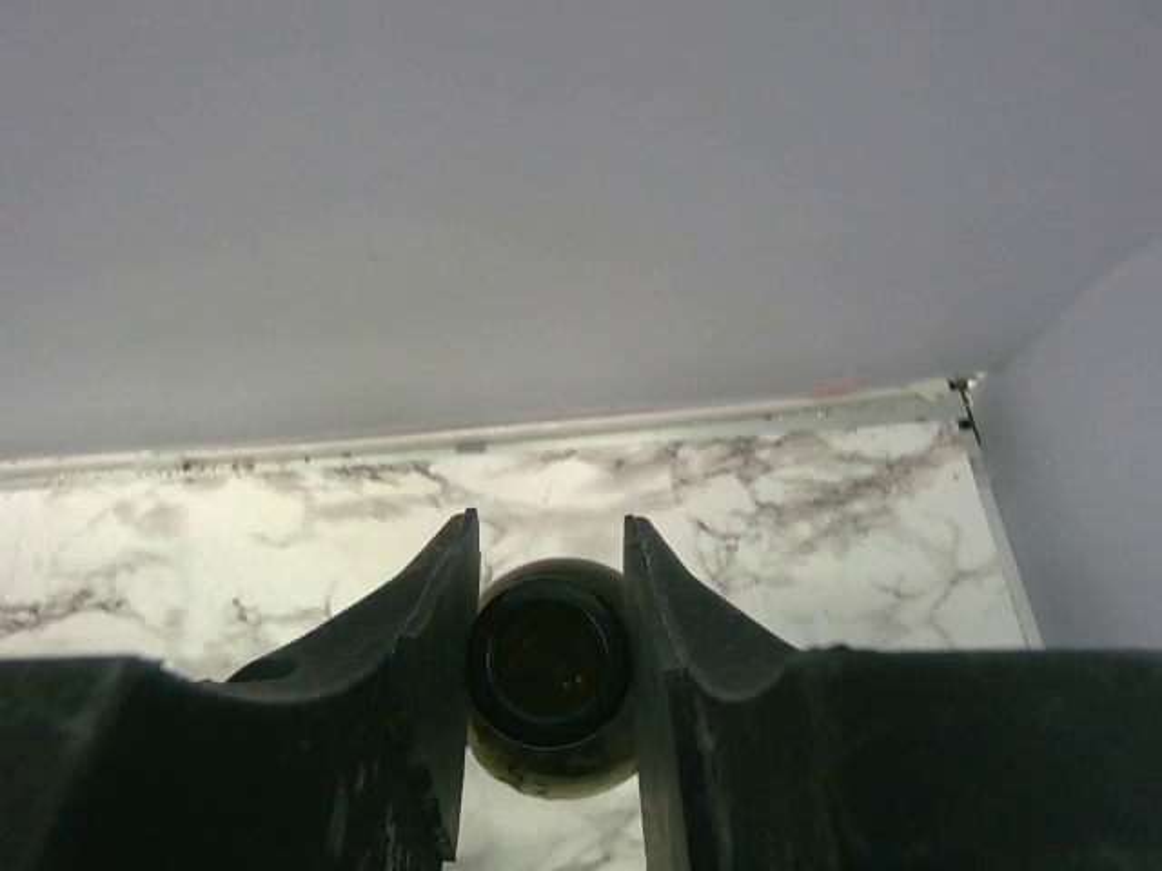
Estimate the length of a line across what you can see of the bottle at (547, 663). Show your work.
Actual size ≈ 4.1 cm
Edge pixels: (542, 561), (555, 797)
Size in pixels = √((555 − 542)² + (797 − 561)²) = 236 px
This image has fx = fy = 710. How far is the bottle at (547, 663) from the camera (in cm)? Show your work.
Depth = focal length × actual size ÷ size in pixels = 710 × 4.1 ÷ 236 = 12.3 cm
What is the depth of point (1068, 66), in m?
0.249
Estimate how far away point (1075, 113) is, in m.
0.270
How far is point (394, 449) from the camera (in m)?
0.450
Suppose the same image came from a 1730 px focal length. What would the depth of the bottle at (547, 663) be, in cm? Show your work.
Depth = focal length × actual size ÷ size in pixels = 1730 × 4.1 ÷ 236 = 30.1 cm
